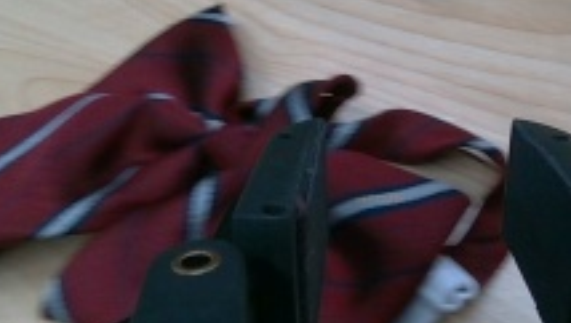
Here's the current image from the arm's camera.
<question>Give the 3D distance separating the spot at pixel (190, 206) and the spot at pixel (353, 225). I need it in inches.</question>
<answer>1.8</answer>
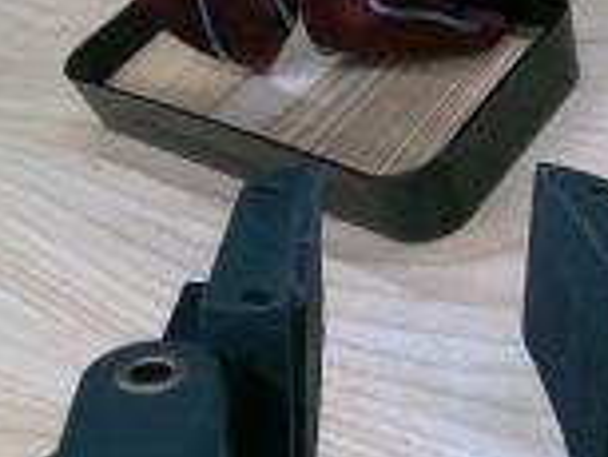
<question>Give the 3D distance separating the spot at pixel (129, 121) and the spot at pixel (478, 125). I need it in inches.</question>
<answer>6.3</answer>
